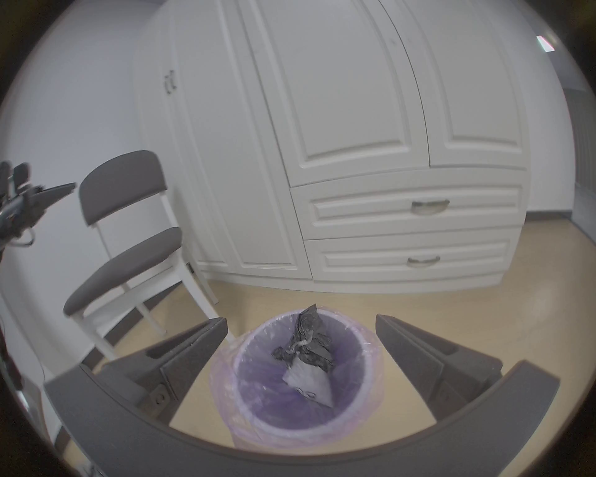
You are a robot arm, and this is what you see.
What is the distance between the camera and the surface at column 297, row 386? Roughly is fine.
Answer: 24 cm
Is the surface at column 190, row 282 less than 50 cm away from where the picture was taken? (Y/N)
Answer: Y
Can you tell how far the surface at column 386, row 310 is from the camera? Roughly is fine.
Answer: 50 cm
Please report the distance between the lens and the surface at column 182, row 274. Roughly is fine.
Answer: 32 cm
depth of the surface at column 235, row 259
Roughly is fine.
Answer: 75 cm
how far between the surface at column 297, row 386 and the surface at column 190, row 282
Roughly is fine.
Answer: 33 cm
